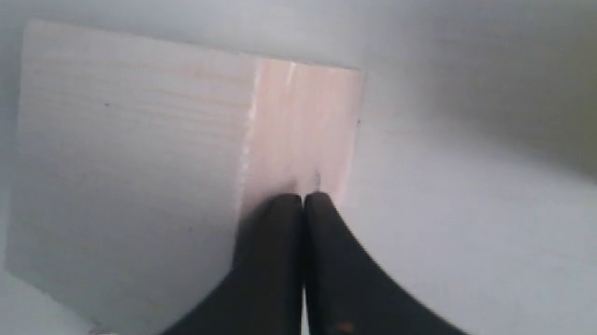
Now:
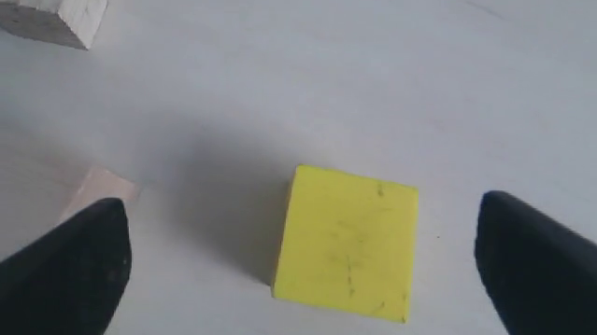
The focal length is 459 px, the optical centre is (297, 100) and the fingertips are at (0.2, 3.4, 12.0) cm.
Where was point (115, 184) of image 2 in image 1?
[320, 79]
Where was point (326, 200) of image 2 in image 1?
out of view
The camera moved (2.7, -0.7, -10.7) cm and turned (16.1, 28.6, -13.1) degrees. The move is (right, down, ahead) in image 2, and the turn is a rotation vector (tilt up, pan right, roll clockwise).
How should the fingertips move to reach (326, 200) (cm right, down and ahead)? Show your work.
In image 1: out of view, so can't triangulate
Estimated depth ≈ 21.5 cm
Right of the camera = (x - centre x) * depth / focal length = (326 - 297) * 21.5 / 459 = 1.4 cm
Down from the camera = (y - centre y) * depth / focal length = (200 - 100) * 21.5 / 459 = 4.7 cm
Offset = (right, down, depth) - fingertips = (1.4, 4.7, 21.5) - (0.2, 3.4, 12.0) = (1.2, 1.3, 9.5) cm
Is that point where the fingertips would close? no
